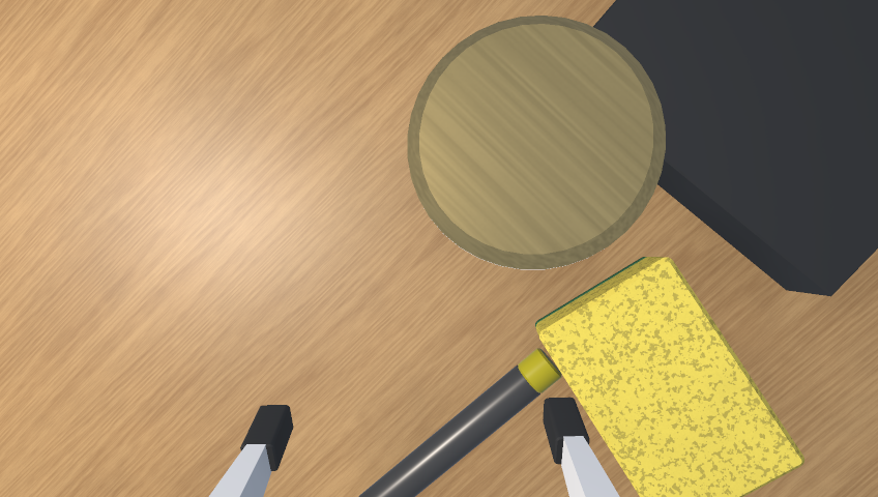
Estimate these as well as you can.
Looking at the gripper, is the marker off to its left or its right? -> Right
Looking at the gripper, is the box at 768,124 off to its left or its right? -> Right
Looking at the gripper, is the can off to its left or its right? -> Right
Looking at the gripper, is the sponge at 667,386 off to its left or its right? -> Right
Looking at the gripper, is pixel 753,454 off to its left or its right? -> Right
